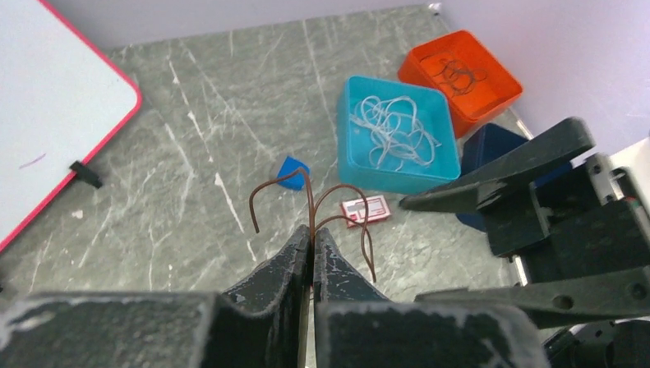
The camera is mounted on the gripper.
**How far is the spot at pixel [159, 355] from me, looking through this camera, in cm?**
about 3.1 centimeters

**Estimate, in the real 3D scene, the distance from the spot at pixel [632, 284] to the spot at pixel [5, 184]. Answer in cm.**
about 55.4 centimeters

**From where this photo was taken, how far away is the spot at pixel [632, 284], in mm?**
about 172 millimeters

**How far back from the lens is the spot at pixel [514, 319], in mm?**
about 33 millimeters

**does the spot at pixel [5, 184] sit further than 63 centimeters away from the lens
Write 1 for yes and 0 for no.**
0

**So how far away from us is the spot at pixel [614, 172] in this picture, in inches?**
about 8.1 inches

